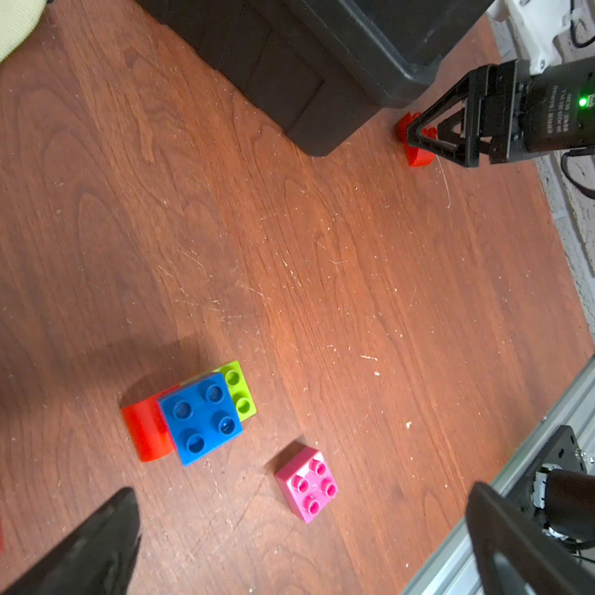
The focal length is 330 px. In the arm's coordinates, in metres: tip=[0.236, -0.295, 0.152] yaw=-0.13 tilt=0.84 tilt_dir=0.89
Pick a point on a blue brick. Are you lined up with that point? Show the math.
Blue brick: at (201, 418)
Where the gripper would land if lowered straight down: (222, 449)
Gap right in the image: about -0.011 m
Gap up in the image: about 0.014 m
Image right, in the arm's axes = (cos(yaw), sin(yaw)) = (cos(-0.13), sin(-0.13)) = (0.992, -0.130)
Image up, in the arm's axes = (-sin(yaw), cos(yaw)) = (0.130, 0.992)
Move = gap right * image right + gap up * image up = -0.011 * (0.992, -0.130) + 0.014 * (0.130, 0.992) = (-0.009, 0.015) m
Target = tip + move = (0.236, -0.295) + (-0.009, 0.015) = (0.227, -0.280) m
Length of the move = sqrt((-0.009)^2 + 0.015^2) = 0.017 m
Lined up (within 0.02 m)? 0.017 < 0.02, so yes
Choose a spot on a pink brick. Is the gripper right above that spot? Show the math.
Pink brick: at (308, 483)
Where the gripper would land if lowered straight down: (222, 449)
Gap right in the image: about 0.071 m
Gap up in the image: about -0.032 m
Image right, in the arm's axes = (cos(yaw), sin(yaw)) = (cos(-0.13), sin(-0.13)) = (0.992, -0.130)
Image up, in the arm's axes = (-sin(yaw), cos(yaw)) = (0.130, 0.992)
Move = gap right * image right + gap up * image up = 0.071 * (0.992, -0.130) + (-0.032) * (0.130, 0.992) = (0.066, -0.041) m
Target = tip + move = (0.236, -0.295) + (0.066, -0.041) = (0.302, -0.336) m
Length of the move = sqrt(0.066^2 + (-0.041)^2) = 0.078 m
Lined up (within 0.02 m)? 0.078 >= 0.02, so no
